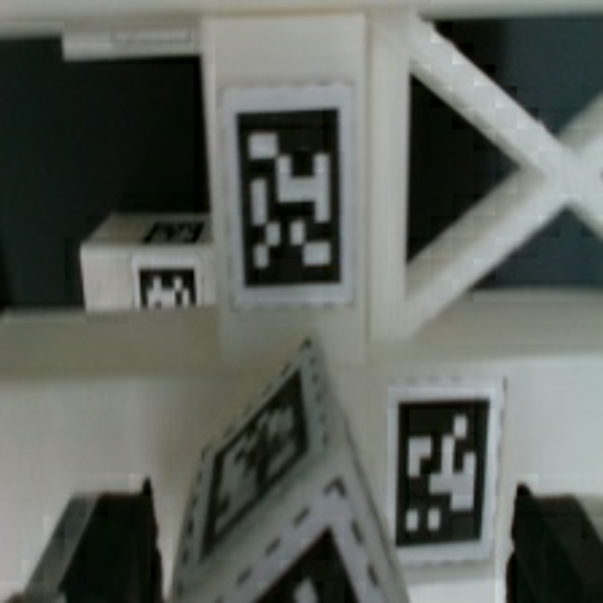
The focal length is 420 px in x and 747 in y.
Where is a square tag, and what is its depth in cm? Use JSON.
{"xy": [289, 152], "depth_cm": 8.3}
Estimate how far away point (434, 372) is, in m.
0.091
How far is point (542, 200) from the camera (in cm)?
9.4
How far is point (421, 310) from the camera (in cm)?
9.6
